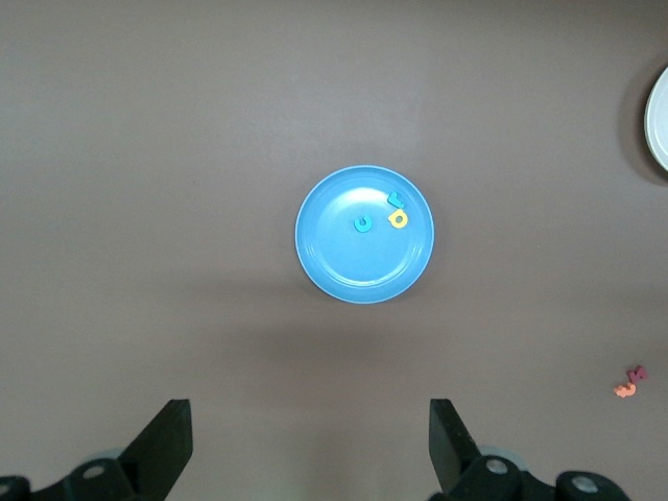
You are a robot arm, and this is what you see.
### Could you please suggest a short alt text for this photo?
Small colourful letters and dishes, seen from above

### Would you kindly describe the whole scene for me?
A round blue plate sits near the middle of a plain greyish-brown surface, holding two teal pieces and a yellow one that look like letters. Two more small pieces, one dark pink and one orange, lie at the lower right, and part of a round white object shows at the right edge. Two dark gripper fingers reach in from the bottom.

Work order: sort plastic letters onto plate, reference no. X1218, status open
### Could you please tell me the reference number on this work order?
X1218

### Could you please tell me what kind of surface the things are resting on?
They are resting on a plain, smooth greyish-brown surface.

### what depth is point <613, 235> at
0.609 m.

